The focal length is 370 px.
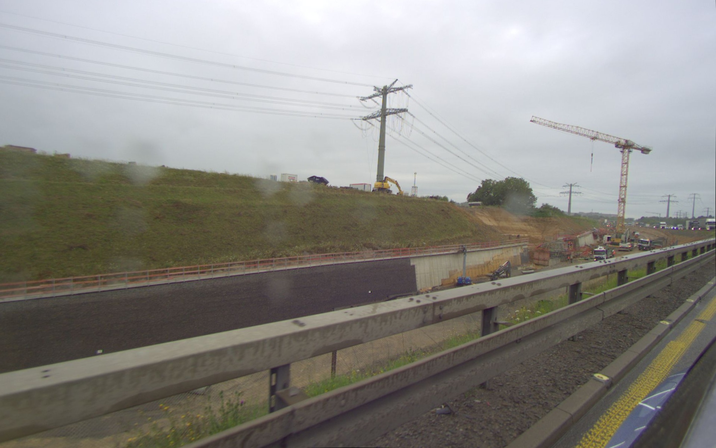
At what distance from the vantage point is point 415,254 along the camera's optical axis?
2313 inches

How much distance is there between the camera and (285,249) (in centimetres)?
4853

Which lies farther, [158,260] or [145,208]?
[145,208]

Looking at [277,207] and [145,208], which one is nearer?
[145,208]

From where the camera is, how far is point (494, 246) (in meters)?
75.7

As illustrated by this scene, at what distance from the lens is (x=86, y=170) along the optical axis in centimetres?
4963

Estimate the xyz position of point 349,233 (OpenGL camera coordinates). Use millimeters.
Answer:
(-491, -2148, -58174)

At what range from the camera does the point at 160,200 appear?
4718 centimetres

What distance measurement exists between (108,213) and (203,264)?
14.0m

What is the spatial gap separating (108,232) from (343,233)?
3042 centimetres

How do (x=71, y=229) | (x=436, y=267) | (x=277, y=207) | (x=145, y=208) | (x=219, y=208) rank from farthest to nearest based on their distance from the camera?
(x=436, y=267)
(x=277, y=207)
(x=219, y=208)
(x=145, y=208)
(x=71, y=229)

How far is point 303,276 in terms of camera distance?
45333 mm

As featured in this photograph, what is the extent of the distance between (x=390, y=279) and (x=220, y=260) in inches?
963

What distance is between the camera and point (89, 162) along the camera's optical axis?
51.5 meters

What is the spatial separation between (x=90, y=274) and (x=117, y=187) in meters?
18.1

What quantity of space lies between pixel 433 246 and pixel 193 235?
40789 millimetres

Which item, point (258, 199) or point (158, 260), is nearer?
point (158, 260)

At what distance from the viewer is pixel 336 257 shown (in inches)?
2069

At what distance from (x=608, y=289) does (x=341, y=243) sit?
47307mm

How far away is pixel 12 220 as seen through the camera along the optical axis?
36.5m

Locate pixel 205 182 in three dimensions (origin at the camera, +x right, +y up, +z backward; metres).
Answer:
(-23.14, 5.55, -57.93)

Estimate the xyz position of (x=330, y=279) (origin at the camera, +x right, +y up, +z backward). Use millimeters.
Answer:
(-2912, -7358, -47823)

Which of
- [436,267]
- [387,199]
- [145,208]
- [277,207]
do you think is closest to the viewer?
[145,208]
